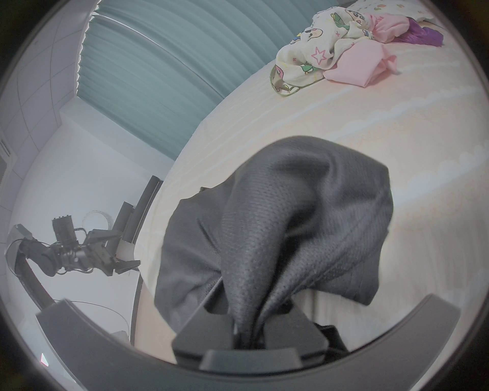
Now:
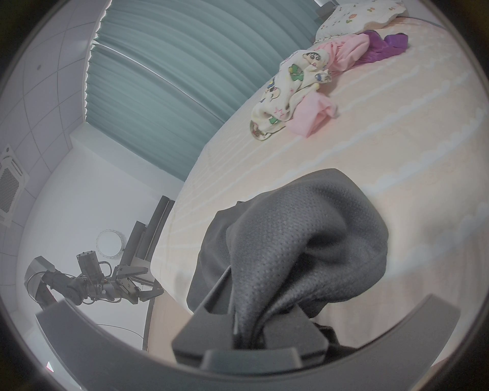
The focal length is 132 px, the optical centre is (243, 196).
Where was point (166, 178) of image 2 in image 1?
[158, 157]
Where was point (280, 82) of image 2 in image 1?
[320, 24]
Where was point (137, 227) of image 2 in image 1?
[124, 208]
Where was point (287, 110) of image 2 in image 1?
[331, 54]
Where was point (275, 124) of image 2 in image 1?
[309, 73]
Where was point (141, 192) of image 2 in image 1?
[131, 171]
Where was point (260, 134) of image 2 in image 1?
[283, 89]
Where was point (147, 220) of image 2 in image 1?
[135, 202]
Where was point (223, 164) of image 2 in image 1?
[224, 131]
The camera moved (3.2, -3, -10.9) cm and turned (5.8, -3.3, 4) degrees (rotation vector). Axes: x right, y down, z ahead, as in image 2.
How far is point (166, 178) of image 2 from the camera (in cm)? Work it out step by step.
In image 1: (158, 157)
Lens distortion: too large to triangulate
Estimated depth ≈ 236.2 cm
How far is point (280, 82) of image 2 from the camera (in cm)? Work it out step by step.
In image 1: (320, 24)
Lens distortion: too large to triangulate
Estimated depth ≈ 21.4 cm
